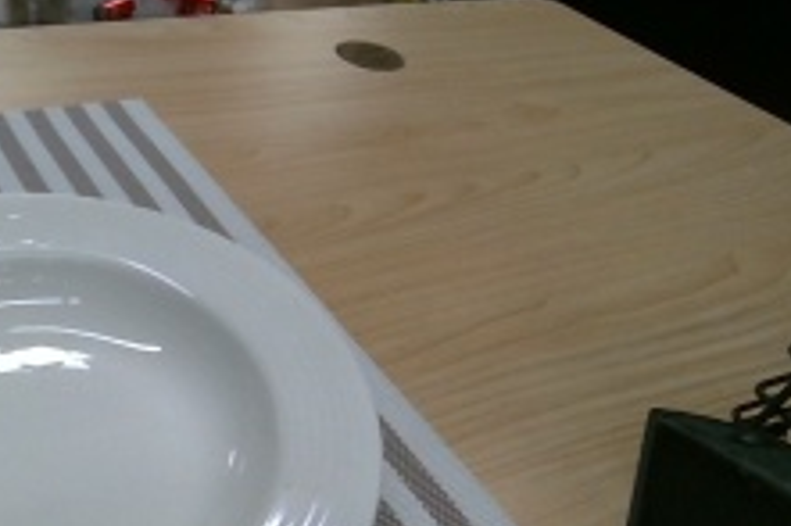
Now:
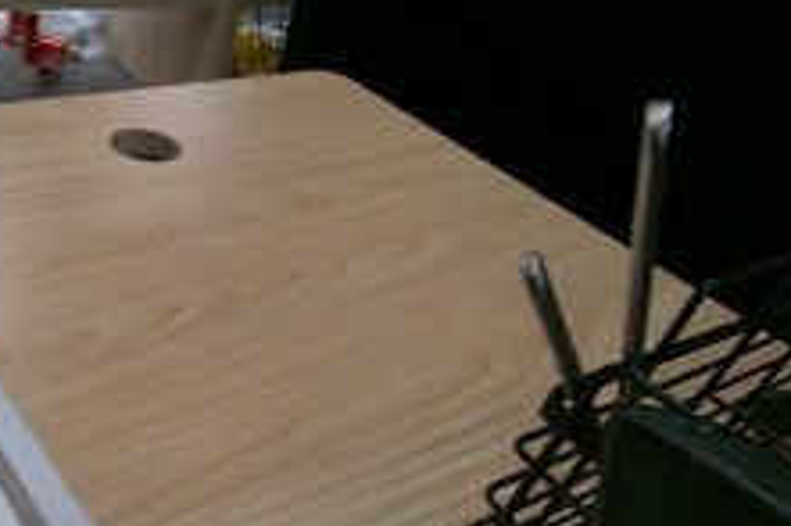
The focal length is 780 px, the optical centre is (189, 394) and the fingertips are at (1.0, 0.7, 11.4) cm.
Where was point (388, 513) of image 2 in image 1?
[648, 381]
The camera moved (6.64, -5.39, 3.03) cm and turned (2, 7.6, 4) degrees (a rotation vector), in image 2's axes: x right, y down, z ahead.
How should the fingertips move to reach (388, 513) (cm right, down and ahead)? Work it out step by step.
In image 1: (648, 381)
Lens distortion: small
Corrected for the turn = (648, 381) rotated by (-2, -7.6, -4) degrees = (517, 382)
Shift in y = 382 - 513 = -131 px
Pixels from centre = 382 - 394 = -12 px
Depth = (focal length · move down - pixels from centre · move ahead) / shift = (780 · (-5.39) - (-12) · 3.03) / (-131) = (-4204.2 - (-36.36)) / (-131) = -4167.84 / (-131) = 31.8 cm
Right of the camera = (x - centre x) · depth / focal length = (388 - 189) · 31.8 / 780 = 8.1 cm
Down from the camera = (y - centre y) · depth / focal length = (513 - 394) · 31.8 / 780 = 4.9 cm
From the fingertips = (right, down, depth) - fingertips = (8.1, 4.9, 31.8) - (1.0, 0.7, 11.4) = (7.1, 4.2, 20.4) cm
Would the fingertips close on that exact spot? no
